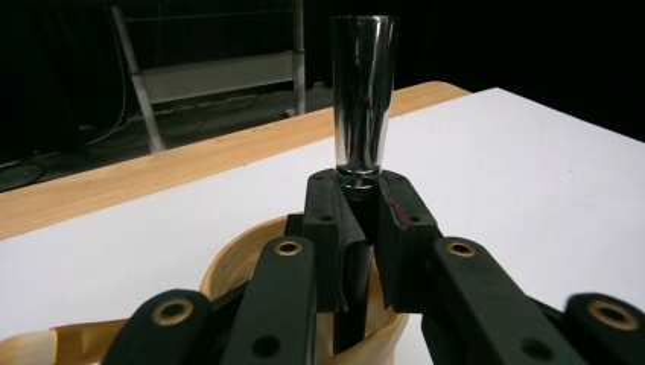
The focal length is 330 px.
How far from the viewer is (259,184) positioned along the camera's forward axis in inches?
11.21

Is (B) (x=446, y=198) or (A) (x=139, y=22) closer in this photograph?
(B) (x=446, y=198)

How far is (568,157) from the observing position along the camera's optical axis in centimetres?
33.8

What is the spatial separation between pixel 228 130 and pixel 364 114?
180.2 cm

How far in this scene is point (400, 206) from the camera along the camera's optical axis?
0.084 meters

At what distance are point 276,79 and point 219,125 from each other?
42.2 centimetres

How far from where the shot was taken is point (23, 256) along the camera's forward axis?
21.7 centimetres

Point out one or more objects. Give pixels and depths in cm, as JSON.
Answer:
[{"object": "handle", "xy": [364, 92], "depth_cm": 8.6}]

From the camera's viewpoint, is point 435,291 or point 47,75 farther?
point 47,75

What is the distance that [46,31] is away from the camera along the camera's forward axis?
1246 mm

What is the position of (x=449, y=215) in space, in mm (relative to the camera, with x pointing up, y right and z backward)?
(-25, 101, -263)

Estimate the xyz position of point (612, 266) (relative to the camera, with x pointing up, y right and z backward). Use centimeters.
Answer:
(-5.8, 19.9, -22.6)

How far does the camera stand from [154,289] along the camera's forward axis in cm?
20.1

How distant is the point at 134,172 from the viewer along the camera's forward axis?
0.325 m

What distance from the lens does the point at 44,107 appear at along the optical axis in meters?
1.242

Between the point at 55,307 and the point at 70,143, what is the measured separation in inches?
56.92

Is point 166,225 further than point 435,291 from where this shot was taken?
Yes

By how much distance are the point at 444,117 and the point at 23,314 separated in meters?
0.414
